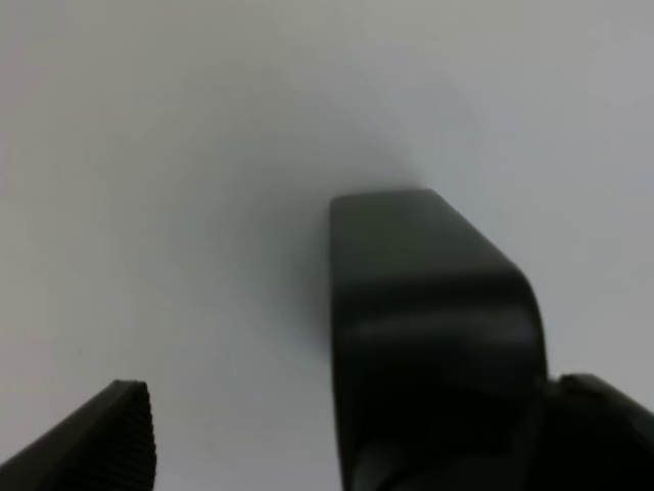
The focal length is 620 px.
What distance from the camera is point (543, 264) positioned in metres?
0.214

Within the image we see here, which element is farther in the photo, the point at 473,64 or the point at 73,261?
the point at 73,261

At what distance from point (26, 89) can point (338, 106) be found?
4.08 inches

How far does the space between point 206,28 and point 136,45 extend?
24mm

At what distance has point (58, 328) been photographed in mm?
239

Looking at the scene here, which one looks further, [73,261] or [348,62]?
[73,261]

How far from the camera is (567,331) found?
0.222 metres

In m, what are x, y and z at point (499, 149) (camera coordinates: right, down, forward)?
(0.056, -0.030, 0.202)

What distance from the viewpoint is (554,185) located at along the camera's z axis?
0.205 meters

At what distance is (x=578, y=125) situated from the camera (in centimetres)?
19.8

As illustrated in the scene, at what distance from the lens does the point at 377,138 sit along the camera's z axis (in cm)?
20.5

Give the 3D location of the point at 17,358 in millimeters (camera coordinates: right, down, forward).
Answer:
(-120, 46, 244)

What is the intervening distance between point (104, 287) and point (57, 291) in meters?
0.018

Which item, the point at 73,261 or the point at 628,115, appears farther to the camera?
the point at 73,261

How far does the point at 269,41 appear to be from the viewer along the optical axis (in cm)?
19.7

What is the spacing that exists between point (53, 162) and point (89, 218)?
0.073ft

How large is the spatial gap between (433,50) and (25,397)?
0.203 m

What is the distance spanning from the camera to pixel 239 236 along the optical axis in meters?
0.220

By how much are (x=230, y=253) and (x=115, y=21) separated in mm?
84

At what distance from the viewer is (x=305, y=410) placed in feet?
0.792

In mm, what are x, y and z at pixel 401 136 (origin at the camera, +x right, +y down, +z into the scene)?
(25, -34, 204)
